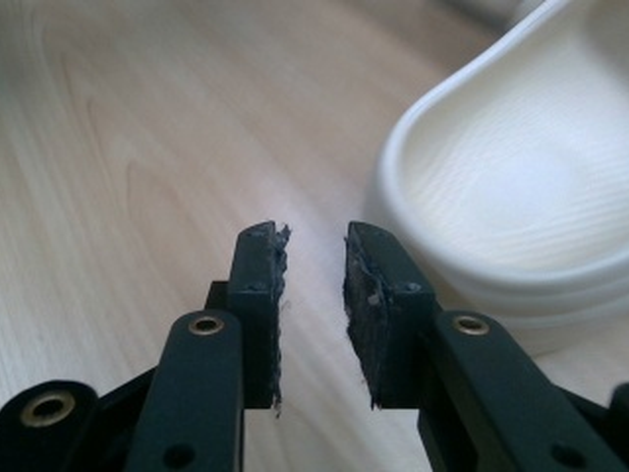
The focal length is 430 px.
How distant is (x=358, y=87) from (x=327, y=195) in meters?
0.068

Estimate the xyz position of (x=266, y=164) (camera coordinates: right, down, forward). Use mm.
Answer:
(-22, -32, 193)

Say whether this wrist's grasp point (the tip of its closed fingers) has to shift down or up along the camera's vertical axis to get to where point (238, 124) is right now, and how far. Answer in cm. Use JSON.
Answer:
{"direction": "up", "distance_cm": 6.3}

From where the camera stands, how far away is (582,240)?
0.157 m

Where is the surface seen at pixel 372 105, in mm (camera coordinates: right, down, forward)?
(27, -63, 208)

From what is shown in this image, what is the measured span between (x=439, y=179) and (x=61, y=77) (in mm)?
216

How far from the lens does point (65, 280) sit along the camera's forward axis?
6.56 inches

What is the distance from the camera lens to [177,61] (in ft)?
0.768

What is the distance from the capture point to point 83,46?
248 mm

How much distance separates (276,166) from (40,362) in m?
0.123

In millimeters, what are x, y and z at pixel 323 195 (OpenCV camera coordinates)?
(3, -17, 182)

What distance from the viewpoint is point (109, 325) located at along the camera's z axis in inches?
6.14

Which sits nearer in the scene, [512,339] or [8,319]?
[512,339]

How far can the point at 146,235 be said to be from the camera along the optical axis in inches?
6.93

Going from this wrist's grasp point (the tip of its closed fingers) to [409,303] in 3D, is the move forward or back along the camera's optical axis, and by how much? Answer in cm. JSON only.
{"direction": "back", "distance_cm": 3.6}

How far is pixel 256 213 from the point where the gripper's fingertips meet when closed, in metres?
0.073

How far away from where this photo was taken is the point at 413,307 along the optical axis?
0.076 meters

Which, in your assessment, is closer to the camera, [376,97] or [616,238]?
[616,238]

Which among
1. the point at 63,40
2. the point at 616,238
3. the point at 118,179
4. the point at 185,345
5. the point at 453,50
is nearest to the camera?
the point at 185,345

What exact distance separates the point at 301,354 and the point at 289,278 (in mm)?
30

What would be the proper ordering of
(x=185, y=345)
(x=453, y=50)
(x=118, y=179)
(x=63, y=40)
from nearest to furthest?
(x=185, y=345), (x=118, y=179), (x=453, y=50), (x=63, y=40)

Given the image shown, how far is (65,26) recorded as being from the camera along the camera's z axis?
0.259m

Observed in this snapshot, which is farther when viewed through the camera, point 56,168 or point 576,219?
point 56,168

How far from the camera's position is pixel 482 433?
0.056 metres

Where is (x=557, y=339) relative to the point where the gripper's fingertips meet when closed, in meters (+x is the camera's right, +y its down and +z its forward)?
(0.071, 0.021, 0.016)

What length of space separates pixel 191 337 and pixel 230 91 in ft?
0.584

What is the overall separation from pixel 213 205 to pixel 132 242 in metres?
0.037
